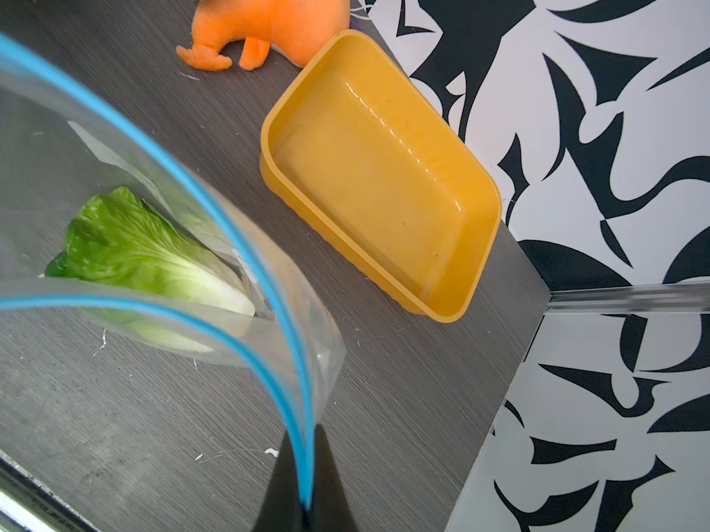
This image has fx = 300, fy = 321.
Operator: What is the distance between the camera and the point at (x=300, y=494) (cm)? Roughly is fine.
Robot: Roughly 6cm from the viewpoint.
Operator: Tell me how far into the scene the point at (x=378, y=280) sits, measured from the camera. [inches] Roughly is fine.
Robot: The point at (x=378, y=280) sits about 16in away.
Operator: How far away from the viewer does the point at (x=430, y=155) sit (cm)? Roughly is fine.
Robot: Approximately 49cm.
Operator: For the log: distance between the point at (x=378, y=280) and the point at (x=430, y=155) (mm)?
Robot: 221mm
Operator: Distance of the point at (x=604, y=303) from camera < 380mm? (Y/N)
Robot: N
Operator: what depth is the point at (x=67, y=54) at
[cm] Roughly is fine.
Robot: Roughly 28cm.
